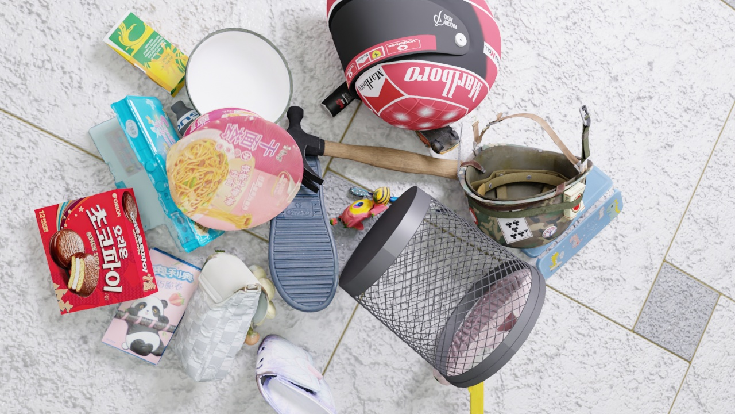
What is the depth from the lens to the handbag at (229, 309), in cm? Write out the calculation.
Edges: (249, 268), (190, 377)
True size across the view ≈ 18.3 cm
Size in pixels = √((249 - 190)² + (377 - 268)²) = 124 px
Focal length ≈ 530 px
Depth = focal length · true size / size in pixels = 530 · 18.3 / 124 = 78.2 cm
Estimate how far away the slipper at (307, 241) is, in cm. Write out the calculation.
Edges: (303, 185), (303, 312)
True size across the view ≈ 19.5 cm
Size in pixels = 312 - 185 = 127 px
Depth = focal length · true size / size in pixels = 530 · 19.5 / 127 = 81.4 cm
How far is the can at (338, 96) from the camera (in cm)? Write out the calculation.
Edges: (326, 110), (349, 91)
True size across the view ≈ 4.8 cm
Size in pixels = √((349 - 326)² + (110 - 91)²) = 30 px
Depth = focal length · true size / size in pixels = 530 · 4.8 / 30 = 84.8 cm
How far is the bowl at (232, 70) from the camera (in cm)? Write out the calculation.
Edges: (185, 75), (291, 75)
True size across the view ≈ 15.7 cm
Size in pixels = 291 - 185 = 106 px
Depth = focal length · true size / size in pixels = 530 · 15.7 / 106 = 78.5 cm
